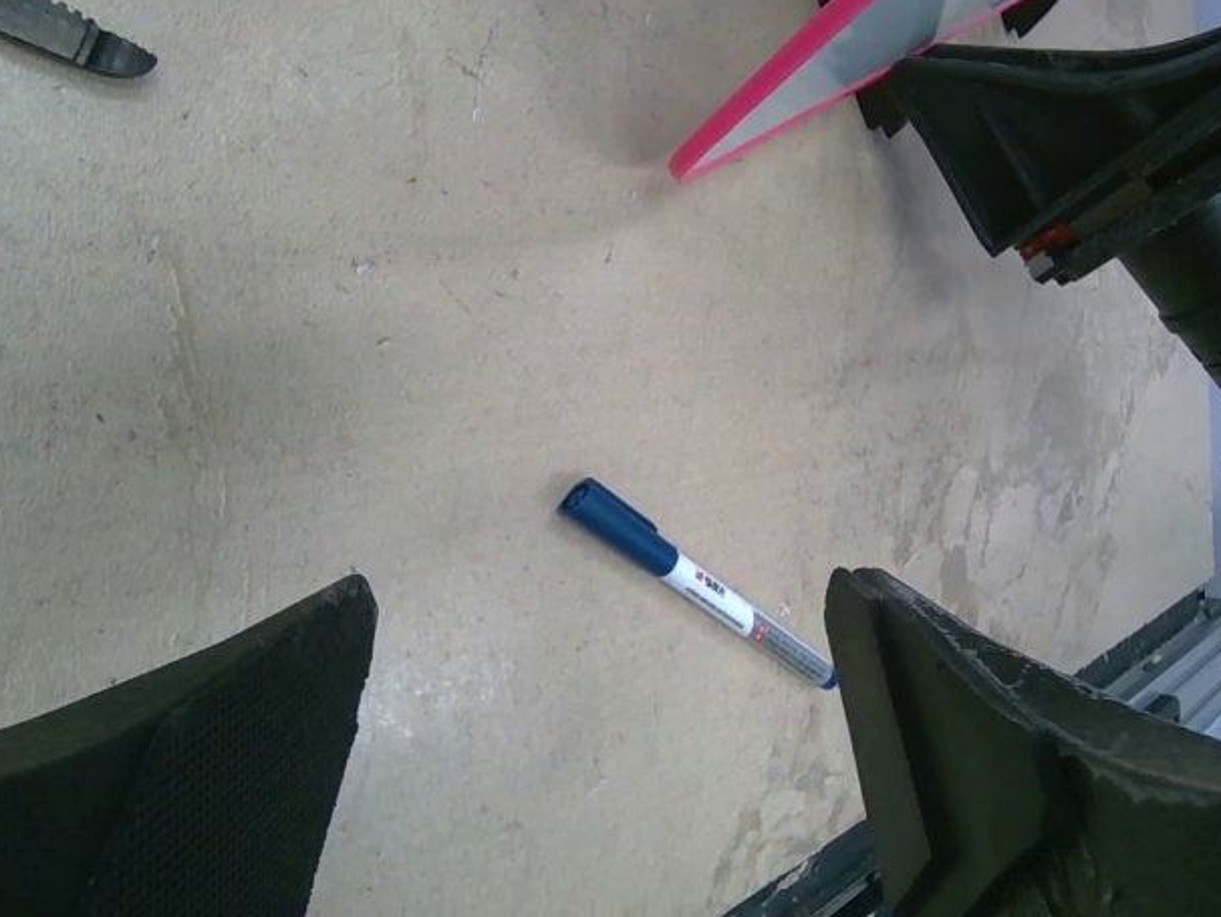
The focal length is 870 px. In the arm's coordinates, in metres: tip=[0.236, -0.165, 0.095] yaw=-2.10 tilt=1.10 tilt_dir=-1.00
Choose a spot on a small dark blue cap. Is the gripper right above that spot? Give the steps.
Small dark blue cap: pixel (593, 504)
Spot straight below the gripper: (391, 557)
Gap right in the picture ≈ 0.055 m
Gap up in the picture ≈ 0.013 m
Picture right, in the arm's axes = (cos(yaw), sin(yaw)) = (cos(-2.10), sin(-2.10)) = (-0.505, -0.863)
Picture up, in the arm's axes = (-sin(yaw), cos(yaw)) = (0.863, -0.505)
Move = gap right × picture right + gap up × picture up = 0.055 × (-0.505, -0.863) + 0.013 × (0.863, -0.505) = (-0.017, -0.054) m
New position = tip + move = (0.236, -0.165) + (-0.017, -0.054) = (0.219, -0.219) m
Distance to move = √((-0.017)² + (-0.054)²) = 0.057 m
Lined up (within 0.02 m)? 0.057 ≥ 0.02, so no
